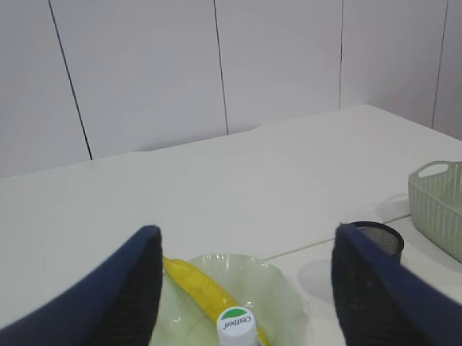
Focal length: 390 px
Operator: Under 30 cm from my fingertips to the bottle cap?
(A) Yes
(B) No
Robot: A
